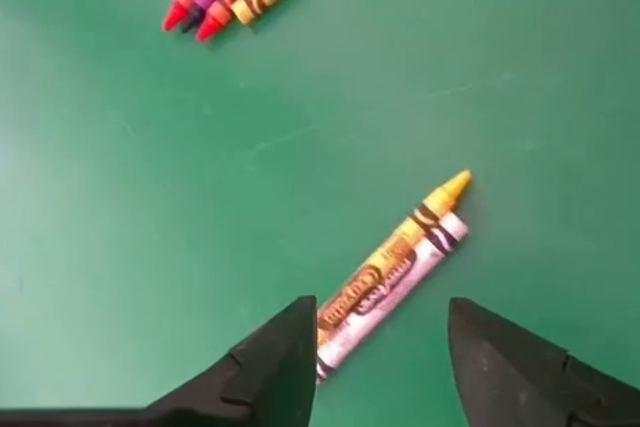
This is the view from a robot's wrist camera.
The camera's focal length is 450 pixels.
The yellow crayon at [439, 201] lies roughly 0.053 meters from the fingertips.
